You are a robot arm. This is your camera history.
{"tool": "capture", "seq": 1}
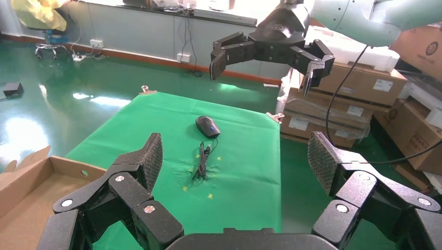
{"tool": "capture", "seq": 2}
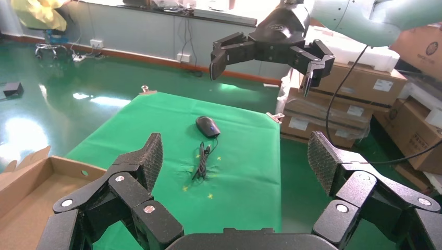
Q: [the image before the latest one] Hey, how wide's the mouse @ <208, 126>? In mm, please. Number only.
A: 60
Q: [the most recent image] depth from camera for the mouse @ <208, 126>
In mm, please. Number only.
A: 761
